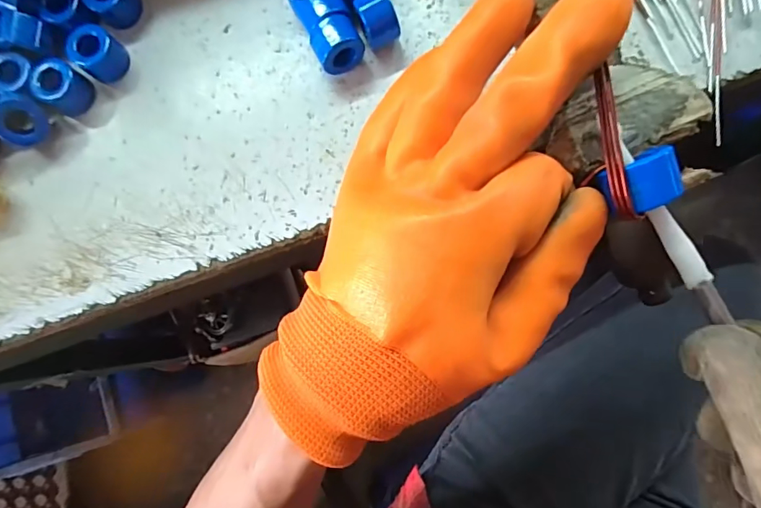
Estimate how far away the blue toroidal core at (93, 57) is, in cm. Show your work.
Endpoints: (70, 32), (125, 74)
Physical size ≈ 4.3 cm
Size in pixels = √((125 − 70)² + (74 − 32)²) = 69 px
Focal length ≈ 470 px
Distance from the camera = focal length × physical size ÷ size in pixels = 470 × 4.3 ÷ 69 = 29.3 cm
